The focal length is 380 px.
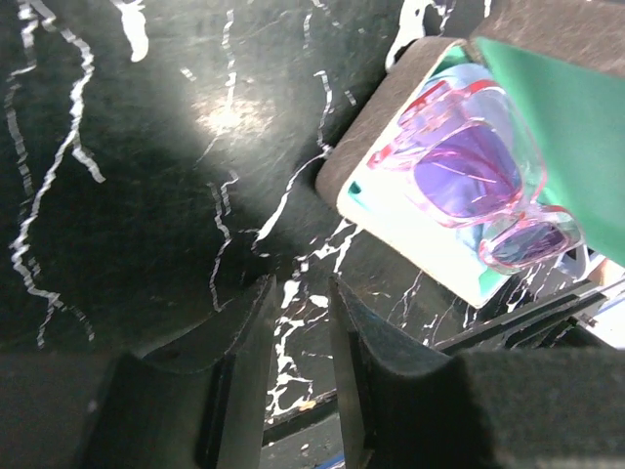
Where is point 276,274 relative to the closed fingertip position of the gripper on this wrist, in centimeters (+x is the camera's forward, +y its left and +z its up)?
(0.2, 0.9, 0.4)

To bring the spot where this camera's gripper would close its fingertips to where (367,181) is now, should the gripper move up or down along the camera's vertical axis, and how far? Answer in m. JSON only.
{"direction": "up", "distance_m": 0.037}

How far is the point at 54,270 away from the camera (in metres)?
0.105

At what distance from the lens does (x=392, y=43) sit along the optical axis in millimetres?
123

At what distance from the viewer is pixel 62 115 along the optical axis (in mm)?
87

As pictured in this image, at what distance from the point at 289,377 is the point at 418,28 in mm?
163

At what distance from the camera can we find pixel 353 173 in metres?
0.121

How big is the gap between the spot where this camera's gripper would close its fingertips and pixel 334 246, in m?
0.023

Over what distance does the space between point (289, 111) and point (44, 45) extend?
0.063 meters

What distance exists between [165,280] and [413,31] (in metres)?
0.116

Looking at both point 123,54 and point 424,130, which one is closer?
point 123,54

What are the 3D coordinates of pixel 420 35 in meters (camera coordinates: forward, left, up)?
(0.127, -0.039, 0.068)

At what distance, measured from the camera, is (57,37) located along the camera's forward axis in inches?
3.13

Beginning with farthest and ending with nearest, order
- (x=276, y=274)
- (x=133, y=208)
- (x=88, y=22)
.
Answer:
(x=276, y=274) > (x=133, y=208) > (x=88, y=22)

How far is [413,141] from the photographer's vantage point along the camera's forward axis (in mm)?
122

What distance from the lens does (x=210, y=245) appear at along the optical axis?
12.7 centimetres

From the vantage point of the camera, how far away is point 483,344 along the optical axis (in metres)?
0.329

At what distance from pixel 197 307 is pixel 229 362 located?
76 mm

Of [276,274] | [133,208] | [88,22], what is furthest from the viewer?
[276,274]

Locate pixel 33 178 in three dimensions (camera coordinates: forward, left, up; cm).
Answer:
(9.1, 6.5, 1.4)

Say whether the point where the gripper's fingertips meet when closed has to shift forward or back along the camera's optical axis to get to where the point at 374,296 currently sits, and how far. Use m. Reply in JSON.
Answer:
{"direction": "forward", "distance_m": 0.047}

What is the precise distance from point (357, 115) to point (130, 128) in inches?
2.87

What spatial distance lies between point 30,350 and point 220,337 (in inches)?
2.79

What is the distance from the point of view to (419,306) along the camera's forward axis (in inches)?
8.96

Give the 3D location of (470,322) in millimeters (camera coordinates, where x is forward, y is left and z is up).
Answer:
(285, -124, -64)

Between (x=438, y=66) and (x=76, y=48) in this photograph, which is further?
(x=438, y=66)
